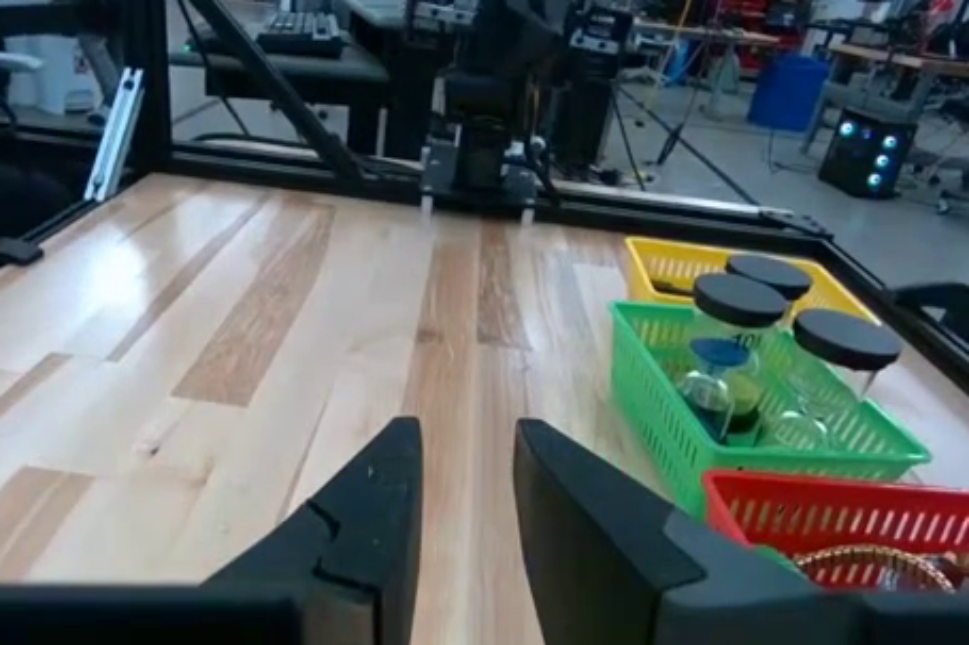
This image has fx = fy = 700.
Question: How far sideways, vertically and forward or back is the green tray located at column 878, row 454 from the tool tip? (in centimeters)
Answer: 21.0 cm to the right; 11.1 cm down; 18.4 cm forward

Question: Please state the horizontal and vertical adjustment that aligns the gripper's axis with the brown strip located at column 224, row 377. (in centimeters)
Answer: 12.0 cm to the left; 12.1 cm down

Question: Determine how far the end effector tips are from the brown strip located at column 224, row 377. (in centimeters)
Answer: around 33.8 cm

